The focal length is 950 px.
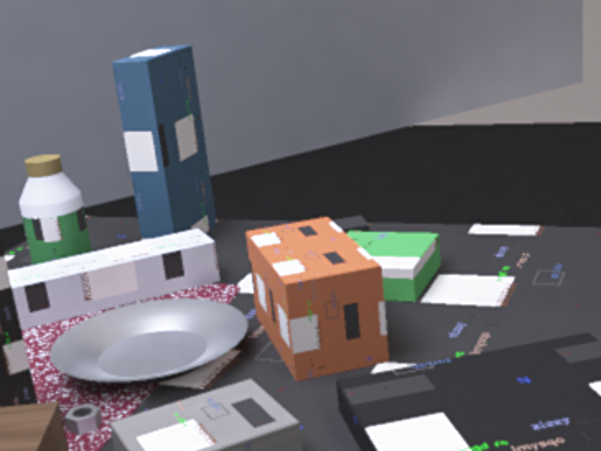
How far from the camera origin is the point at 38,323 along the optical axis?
0.76 m

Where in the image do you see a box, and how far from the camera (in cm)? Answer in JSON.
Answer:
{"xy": [165, 140], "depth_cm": 87.6}

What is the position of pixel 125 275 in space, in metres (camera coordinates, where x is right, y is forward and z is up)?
(-0.144, 0.779, -0.042)

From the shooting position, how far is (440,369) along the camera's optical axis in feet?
1.87

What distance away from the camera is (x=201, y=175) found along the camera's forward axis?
0.95 metres

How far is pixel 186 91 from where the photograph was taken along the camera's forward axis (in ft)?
3.00

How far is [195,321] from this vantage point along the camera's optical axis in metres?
0.71

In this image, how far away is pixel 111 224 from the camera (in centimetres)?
102.2

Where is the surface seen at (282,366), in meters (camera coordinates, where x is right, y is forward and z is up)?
(-0.013, 0.645, -0.097)

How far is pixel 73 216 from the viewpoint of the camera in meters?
0.83

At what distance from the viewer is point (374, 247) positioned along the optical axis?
2.534 feet
